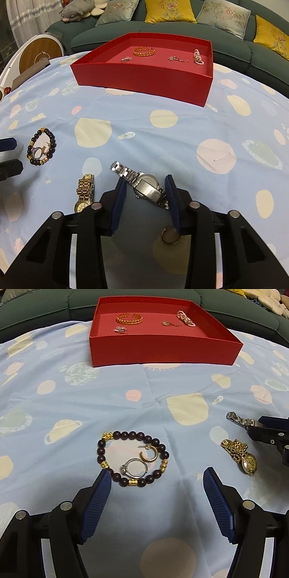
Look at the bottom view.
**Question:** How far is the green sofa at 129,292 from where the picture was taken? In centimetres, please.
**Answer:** 61.4 centimetres

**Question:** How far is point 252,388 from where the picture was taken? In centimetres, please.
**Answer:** 22.9 centimetres

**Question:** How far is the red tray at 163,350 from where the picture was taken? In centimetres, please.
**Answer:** 21.6 centimetres

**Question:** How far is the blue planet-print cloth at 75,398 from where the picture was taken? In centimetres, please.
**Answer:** 19.1 centimetres

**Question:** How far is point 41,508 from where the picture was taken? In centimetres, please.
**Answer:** 12.2 centimetres

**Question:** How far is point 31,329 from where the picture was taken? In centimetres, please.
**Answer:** 62.7 centimetres

